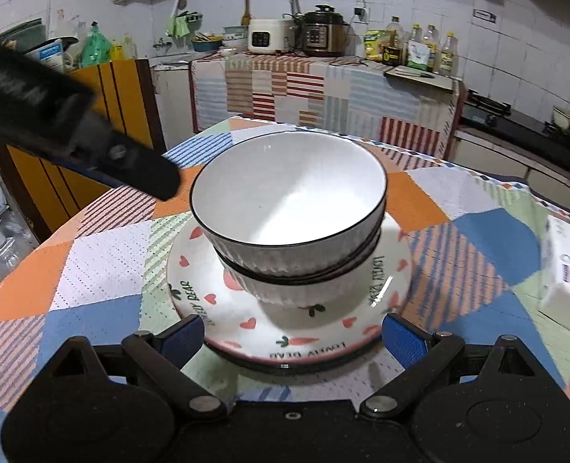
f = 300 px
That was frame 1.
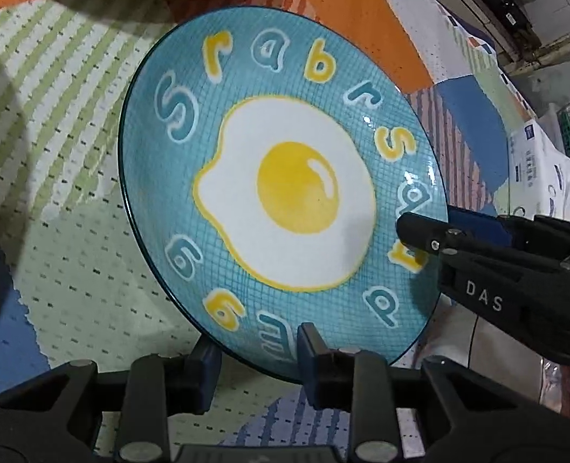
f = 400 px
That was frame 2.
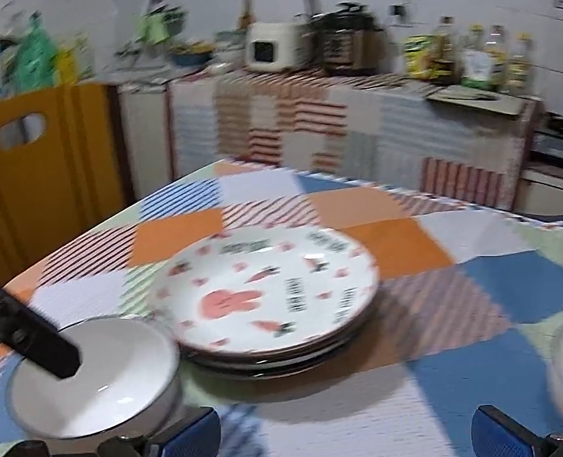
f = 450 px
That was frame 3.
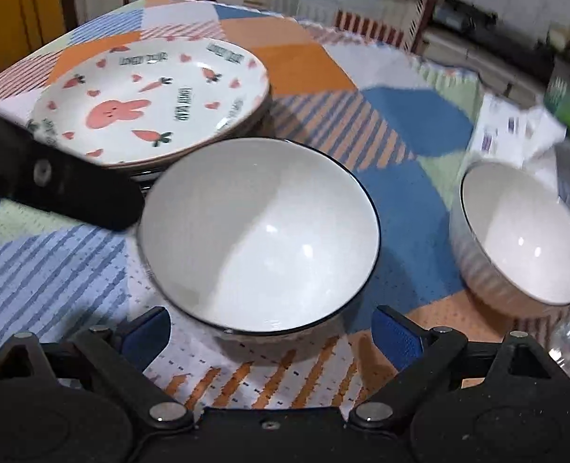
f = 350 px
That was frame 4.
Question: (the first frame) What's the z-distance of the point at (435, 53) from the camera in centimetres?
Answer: 113.7

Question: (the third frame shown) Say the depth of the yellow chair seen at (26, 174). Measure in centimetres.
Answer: 71.7

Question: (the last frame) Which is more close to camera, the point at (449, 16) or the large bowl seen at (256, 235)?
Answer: large bowl seen at (256, 235)

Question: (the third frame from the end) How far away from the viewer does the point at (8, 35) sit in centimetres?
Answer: 14.4

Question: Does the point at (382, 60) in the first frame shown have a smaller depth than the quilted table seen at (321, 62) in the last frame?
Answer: no

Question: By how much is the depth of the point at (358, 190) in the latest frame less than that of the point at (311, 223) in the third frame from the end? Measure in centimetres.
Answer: 3.0

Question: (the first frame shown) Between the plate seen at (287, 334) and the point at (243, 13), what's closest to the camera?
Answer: plate seen at (287, 334)

